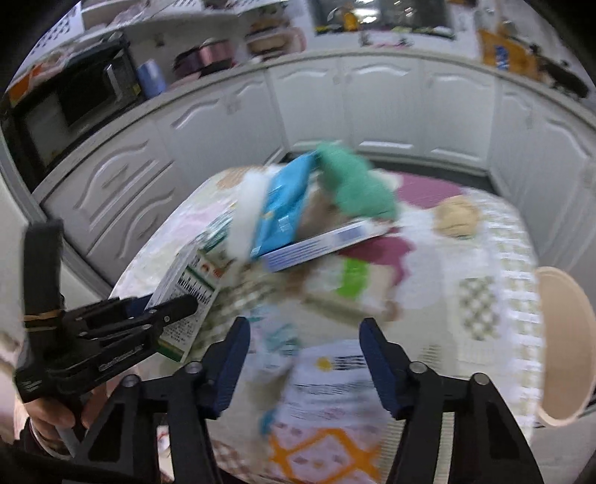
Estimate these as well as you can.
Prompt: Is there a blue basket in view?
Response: no

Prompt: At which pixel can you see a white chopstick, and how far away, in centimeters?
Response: I don't see a white chopstick.

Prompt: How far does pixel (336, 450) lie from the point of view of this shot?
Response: 10.1cm

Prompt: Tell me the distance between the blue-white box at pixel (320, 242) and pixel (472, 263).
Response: 16.8cm

